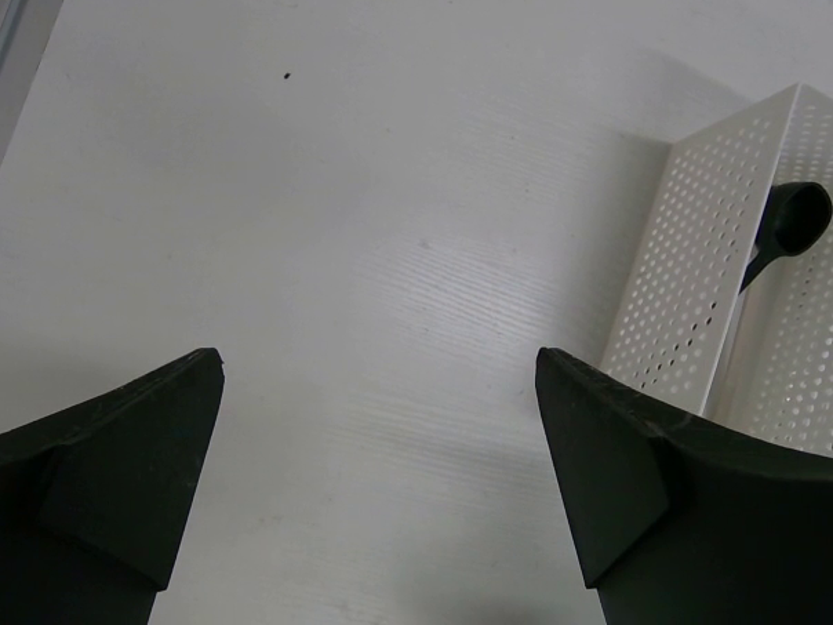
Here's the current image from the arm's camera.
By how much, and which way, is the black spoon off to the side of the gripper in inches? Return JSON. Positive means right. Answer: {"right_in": 10.5}
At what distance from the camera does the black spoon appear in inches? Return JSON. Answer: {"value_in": 13.6}
